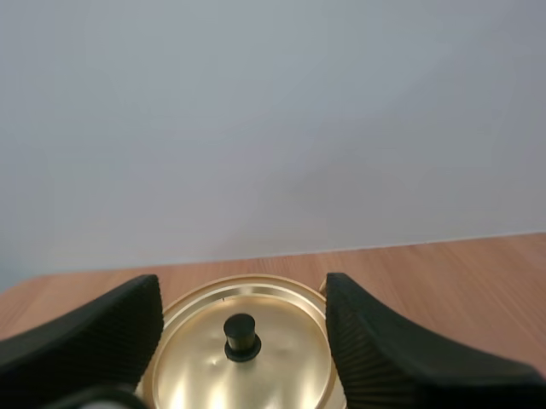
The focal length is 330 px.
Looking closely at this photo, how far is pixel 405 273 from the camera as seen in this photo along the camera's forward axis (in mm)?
408

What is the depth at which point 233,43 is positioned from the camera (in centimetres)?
32.3

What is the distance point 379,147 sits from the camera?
0.39 m

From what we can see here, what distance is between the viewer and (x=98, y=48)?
31.8 centimetres

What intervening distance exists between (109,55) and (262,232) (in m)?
0.26

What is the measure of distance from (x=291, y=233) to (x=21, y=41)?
0.35m

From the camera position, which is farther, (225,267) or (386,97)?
(225,267)

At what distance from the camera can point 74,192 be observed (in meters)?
0.40

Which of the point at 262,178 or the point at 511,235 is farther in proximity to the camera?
the point at 511,235

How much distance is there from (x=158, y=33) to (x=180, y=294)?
289 mm

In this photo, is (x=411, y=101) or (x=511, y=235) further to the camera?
(x=511, y=235)

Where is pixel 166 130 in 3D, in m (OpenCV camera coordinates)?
(-0.123, -0.081, 0.364)

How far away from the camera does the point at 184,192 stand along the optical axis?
40.4cm

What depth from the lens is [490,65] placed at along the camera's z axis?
352 mm

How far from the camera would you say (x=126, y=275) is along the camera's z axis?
44.0 centimetres

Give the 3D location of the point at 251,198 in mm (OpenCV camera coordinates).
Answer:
(-34, -7, 413)

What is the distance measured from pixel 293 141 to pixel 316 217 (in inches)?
4.25
